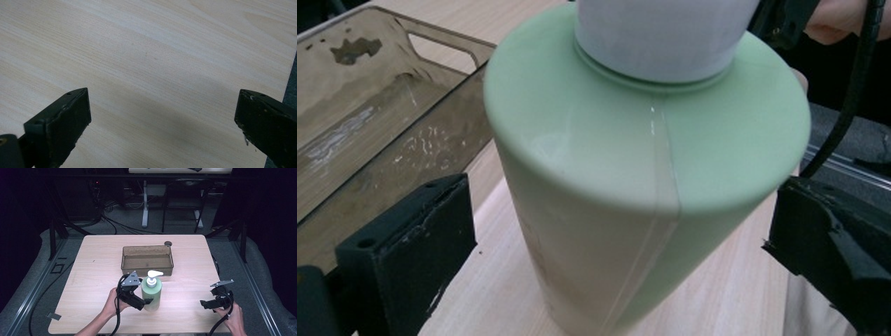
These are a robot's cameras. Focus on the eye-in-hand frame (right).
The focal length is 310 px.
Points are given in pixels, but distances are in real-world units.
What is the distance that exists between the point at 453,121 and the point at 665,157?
0.212 m

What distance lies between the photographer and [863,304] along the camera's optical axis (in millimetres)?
63

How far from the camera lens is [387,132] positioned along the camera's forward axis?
29.3 cm

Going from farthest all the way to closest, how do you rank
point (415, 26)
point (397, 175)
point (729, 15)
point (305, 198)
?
point (415, 26) → point (305, 198) → point (397, 175) → point (729, 15)

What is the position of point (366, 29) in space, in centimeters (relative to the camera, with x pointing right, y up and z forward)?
(-21.8, 13.3, 28.9)

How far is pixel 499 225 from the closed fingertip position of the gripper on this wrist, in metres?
0.160

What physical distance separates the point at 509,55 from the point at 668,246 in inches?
2.43

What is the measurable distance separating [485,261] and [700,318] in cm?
16.1

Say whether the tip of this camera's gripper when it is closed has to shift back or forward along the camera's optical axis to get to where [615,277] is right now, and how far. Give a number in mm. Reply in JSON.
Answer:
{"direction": "back", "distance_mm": 23}

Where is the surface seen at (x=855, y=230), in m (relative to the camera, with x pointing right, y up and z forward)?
(0.057, -0.014, 0.066)

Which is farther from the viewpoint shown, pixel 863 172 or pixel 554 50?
pixel 863 172

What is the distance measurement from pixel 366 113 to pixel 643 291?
333 millimetres

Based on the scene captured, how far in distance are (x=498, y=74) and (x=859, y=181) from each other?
52.99 inches

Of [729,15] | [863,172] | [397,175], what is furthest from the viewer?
[863,172]

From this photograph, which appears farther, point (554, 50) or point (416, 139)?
point (416, 139)

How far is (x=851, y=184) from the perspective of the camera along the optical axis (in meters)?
1.036

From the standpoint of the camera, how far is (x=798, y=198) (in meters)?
0.079

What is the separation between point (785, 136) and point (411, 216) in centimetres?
8.4

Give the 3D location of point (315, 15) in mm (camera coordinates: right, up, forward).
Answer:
(-1214, 671, 1324)

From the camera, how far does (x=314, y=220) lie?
16.0 centimetres

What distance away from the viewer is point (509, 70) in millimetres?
74

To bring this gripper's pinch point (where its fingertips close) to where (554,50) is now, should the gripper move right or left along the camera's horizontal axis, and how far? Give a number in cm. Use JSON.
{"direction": "left", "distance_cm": 2.0}

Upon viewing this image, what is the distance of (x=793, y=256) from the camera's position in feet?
0.270

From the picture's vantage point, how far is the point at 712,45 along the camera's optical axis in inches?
2.43

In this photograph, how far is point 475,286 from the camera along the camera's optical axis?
0.707 feet

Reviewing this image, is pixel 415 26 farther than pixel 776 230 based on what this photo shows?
Yes

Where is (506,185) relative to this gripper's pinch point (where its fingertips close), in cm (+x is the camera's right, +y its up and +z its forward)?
(-8.6, -0.8, 15.2)
